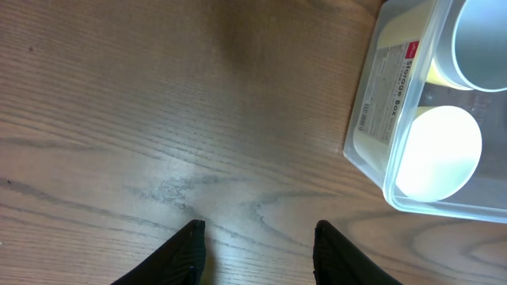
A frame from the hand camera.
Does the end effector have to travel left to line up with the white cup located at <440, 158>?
no
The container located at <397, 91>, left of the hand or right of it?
For the container located at <397, 91>, it's right.
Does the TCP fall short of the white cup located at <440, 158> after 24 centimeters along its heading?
no
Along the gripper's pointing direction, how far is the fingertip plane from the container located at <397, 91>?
12.3 centimeters forward.
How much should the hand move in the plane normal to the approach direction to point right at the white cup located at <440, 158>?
Go 14.6 centimeters right and 2.5 centimeters down.
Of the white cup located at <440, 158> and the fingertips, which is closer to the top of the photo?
The white cup located at <440, 158> is nearer the top of the photo than the fingertips.
